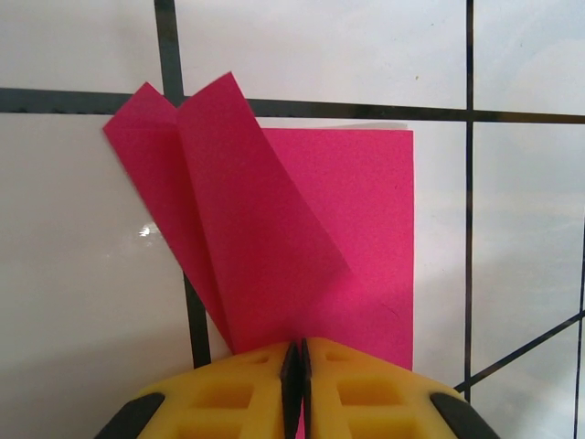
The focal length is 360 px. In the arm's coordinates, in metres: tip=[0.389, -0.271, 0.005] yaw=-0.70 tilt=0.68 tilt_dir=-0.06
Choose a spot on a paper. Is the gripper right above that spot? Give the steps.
Paper: pixel (285, 224)
Going straight down, the gripper lands at: (296, 353)
Gap right in the image ≈ -0.005 m
Gap up in the image ≈ 0.034 m
Image right, in the arm's axes = (cos(yaw), sin(yaw)) = (cos(-0.70), sin(-0.70)) = (0.765, -0.644)
Image up, in the arm's axes = (-sin(yaw), cos(yaw)) = (0.644, 0.765)
Move = gap right × image right + gap up × image up = -0.005 × (0.765, -0.644) + 0.034 × (0.644, 0.765) = (0.018, 0.029) m
Target = tip + move = (0.389, -0.271) + (0.018, 0.029) = (0.407, -0.242) m
Distance to move = √(0.018² + 0.029²) = 0.034 m
Lined up (within 0.02 m)? 0.034 ≥ 0.02, so no
